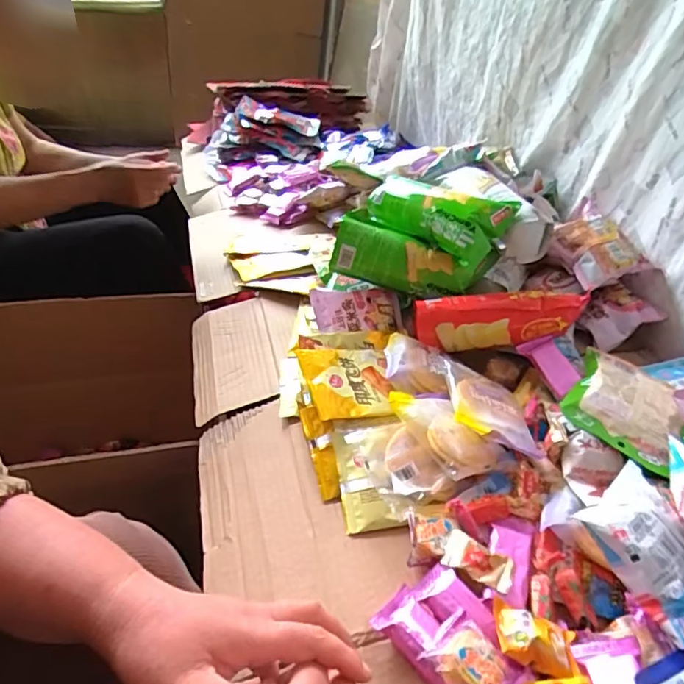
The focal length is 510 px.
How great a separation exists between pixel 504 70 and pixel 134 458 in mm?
931

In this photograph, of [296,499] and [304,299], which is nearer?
[296,499]

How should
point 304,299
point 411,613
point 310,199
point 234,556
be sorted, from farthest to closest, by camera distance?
point 310,199 > point 304,299 > point 234,556 > point 411,613

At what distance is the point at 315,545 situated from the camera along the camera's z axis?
0.48m

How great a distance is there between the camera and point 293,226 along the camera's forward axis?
1.01 meters

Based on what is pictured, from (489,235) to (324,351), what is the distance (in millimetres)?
250

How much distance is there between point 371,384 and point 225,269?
0.39 metres

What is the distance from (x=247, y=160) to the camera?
121.9 cm

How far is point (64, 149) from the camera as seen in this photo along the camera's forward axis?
44.93 inches

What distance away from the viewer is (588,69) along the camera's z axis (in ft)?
2.56

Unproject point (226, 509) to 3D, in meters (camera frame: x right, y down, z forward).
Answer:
(-0.119, 0.171, 0.527)

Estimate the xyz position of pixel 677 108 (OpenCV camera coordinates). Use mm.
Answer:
(432, -300, 664)

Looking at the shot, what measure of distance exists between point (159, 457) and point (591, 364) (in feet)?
1.71

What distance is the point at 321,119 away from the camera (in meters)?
1.39

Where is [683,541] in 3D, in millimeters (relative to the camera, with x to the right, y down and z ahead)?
(262, 153, 400)

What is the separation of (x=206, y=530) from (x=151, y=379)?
1.784 ft

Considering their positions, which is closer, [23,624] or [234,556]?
[23,624]

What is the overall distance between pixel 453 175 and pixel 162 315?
53.7 cm

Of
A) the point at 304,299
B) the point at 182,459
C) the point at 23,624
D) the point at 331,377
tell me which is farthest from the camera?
the point at 304,299

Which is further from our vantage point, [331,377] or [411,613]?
[331,377]

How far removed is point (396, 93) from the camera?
1.39m

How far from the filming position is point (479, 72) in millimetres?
1026

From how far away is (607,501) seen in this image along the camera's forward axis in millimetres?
432
